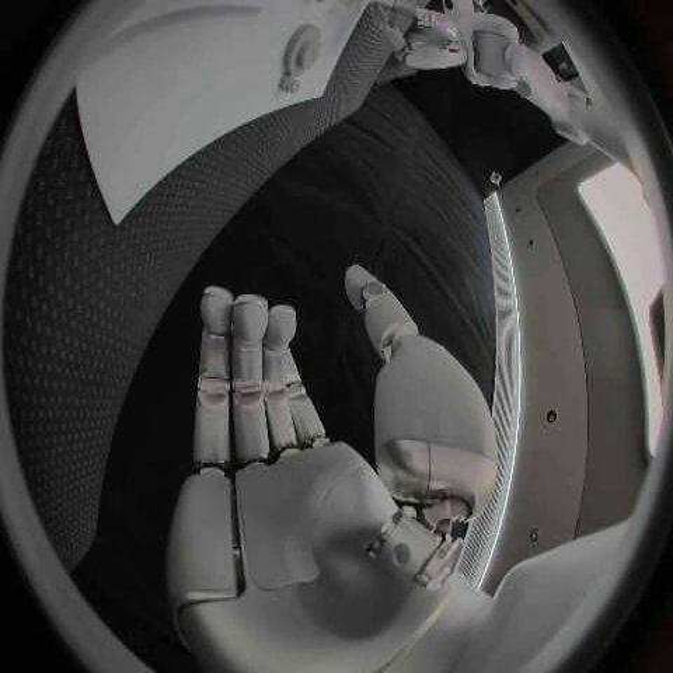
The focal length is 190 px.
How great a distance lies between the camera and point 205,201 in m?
0.187

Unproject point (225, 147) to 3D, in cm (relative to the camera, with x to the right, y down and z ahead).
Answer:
(-12.5, -17.8, 16.0)

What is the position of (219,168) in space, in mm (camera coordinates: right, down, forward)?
(-139, -166, 175)

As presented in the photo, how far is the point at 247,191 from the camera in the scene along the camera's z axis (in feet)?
0.917

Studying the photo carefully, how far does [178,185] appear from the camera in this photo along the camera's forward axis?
13.0 centimetres

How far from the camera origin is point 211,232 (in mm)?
243

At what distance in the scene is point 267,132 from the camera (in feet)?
0.698

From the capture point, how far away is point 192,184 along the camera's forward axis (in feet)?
0.485

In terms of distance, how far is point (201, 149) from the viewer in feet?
0.420

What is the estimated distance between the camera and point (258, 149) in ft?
0.741

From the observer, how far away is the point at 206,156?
0.465ft
